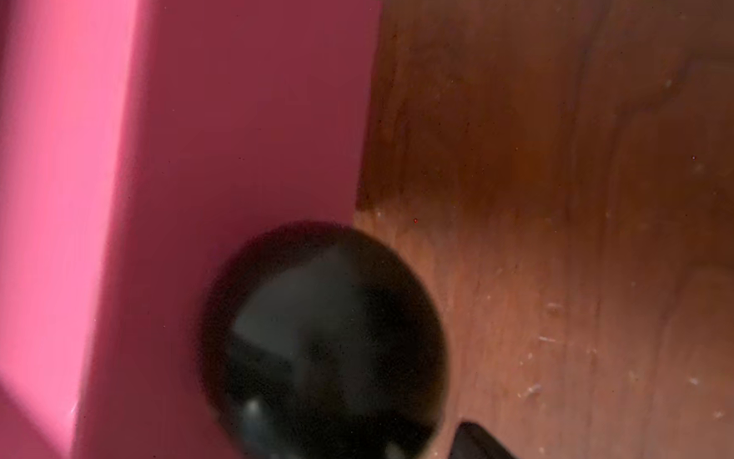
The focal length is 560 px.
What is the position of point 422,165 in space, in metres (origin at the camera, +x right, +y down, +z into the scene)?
(0.017, -0.022, 0.208)

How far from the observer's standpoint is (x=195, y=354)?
7.1cm

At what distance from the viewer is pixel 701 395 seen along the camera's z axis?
5.93 inches

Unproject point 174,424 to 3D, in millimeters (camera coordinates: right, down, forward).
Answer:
(-24, 23, 71)

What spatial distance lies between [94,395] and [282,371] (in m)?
0.022

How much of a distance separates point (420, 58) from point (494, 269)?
7.2cm

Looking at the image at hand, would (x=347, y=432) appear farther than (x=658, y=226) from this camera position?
No

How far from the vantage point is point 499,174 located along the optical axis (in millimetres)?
185

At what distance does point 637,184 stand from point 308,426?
0.122 metres

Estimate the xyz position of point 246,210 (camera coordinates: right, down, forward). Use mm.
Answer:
(-16, -2, 72)

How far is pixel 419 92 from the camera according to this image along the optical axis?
0.684 feet

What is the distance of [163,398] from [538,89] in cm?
14.2

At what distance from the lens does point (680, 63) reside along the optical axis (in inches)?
5.98

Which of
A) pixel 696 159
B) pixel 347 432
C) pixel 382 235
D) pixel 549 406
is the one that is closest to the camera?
pixel 347 432

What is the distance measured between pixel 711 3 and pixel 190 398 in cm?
14.0

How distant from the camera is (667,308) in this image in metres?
0.155

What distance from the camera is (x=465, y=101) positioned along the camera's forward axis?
0.636ft

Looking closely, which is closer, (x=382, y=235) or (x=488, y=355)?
(x=488, y=355)

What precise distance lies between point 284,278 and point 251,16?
30mm

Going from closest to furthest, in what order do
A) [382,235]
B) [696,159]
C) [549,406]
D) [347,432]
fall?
[347,432] → [696,159] → [549,406] → [382,235]

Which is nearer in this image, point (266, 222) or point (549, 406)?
point (266, 222)

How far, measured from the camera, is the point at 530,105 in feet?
0.584

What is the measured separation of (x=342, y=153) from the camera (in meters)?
0.082
